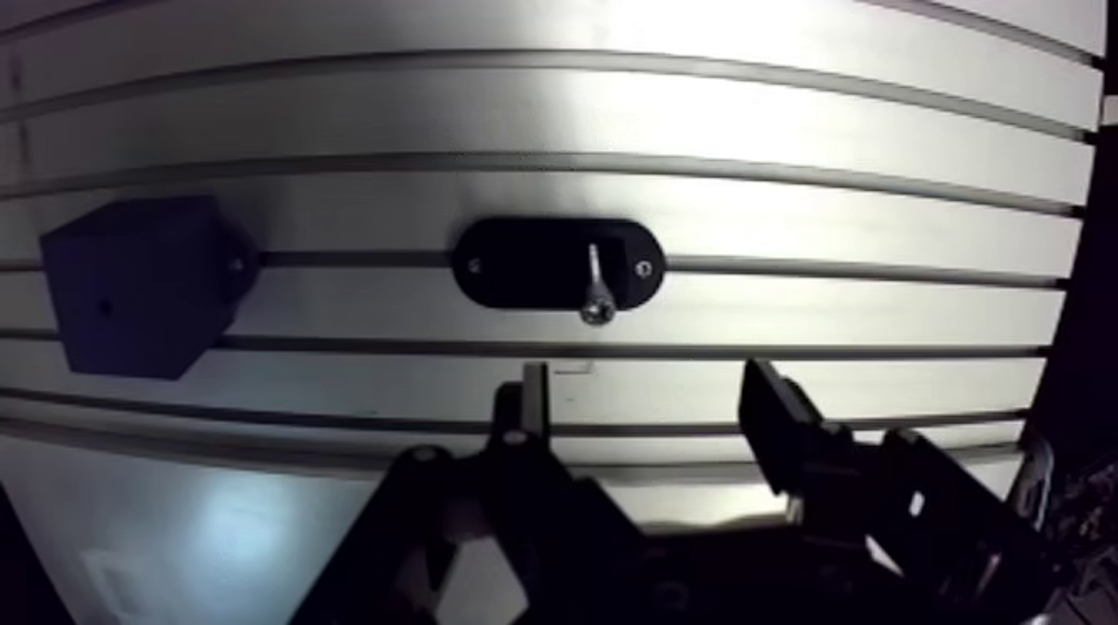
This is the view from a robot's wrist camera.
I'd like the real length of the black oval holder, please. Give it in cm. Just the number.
10.6
